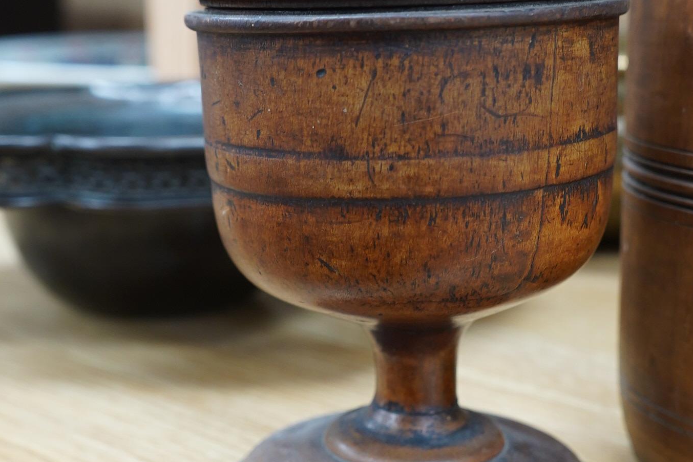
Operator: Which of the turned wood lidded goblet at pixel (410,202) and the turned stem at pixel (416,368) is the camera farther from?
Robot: The turned stem.
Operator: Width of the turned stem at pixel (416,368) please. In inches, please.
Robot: 0.8 in.
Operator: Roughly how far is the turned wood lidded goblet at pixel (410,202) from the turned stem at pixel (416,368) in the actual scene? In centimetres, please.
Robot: 6.7 cm.
